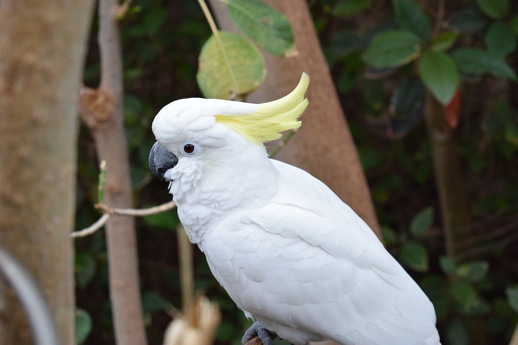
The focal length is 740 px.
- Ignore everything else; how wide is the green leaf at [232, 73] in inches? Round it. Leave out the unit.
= 3
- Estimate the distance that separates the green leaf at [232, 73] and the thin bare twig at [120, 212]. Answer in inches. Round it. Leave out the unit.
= 7
